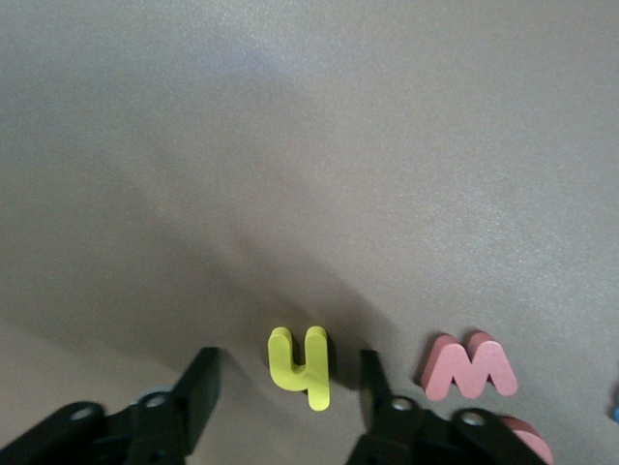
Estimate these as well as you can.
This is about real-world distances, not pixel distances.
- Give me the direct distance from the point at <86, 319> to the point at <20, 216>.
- 4.8 centimetres
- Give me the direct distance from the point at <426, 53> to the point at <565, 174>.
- 6.8 centimetres
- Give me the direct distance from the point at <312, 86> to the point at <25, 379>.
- 17.2 centimetres
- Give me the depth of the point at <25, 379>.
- 16.1 centimetres
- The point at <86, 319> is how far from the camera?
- 15.5 centimetres
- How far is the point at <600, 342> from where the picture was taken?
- 14.9 centimetres
